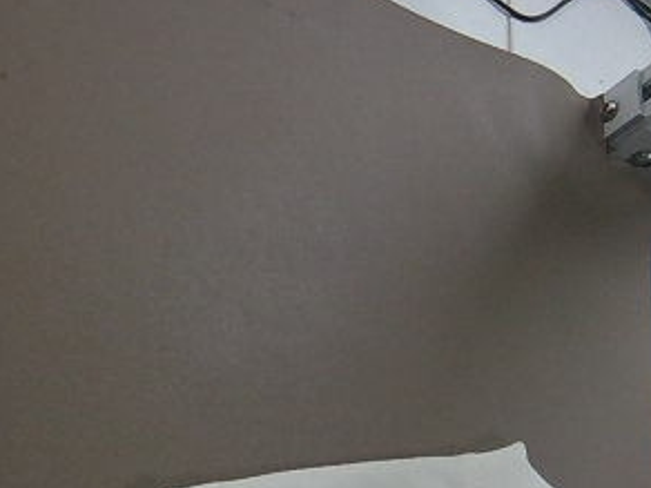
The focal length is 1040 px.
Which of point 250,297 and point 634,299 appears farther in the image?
point 634,299

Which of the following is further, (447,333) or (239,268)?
(447,333)

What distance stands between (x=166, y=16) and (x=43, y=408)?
0.507 ft

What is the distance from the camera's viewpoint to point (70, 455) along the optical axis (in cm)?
27.3

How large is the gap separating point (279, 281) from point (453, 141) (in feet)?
0.38

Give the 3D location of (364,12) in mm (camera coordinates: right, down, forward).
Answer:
(15, -93, 424)

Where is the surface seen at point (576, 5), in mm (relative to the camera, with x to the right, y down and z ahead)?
(168, -160, 715)

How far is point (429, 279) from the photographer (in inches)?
14.71

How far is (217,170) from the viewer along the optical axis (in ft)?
1.13

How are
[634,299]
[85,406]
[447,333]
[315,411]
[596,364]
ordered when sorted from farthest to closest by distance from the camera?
1. [634,299]
2. [596,364]
3. [447,333]
4. [315,411]
5. [85,406]

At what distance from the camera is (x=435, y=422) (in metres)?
0.34

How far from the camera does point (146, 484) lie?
28.0cm

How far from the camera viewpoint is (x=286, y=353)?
1.070 feet

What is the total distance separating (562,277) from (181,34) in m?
0.17

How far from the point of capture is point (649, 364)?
16.38 inches

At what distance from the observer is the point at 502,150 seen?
0.43 metres

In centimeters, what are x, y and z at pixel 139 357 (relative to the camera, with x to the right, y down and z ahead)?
(-5.4, 3.3, 29.8)

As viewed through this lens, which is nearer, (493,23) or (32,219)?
(32,219)

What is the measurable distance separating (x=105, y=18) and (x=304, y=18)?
0.277 ft

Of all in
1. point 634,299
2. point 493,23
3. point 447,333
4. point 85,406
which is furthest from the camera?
point 493,23

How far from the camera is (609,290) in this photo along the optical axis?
42.4cm

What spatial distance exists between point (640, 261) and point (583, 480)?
0.12 meters
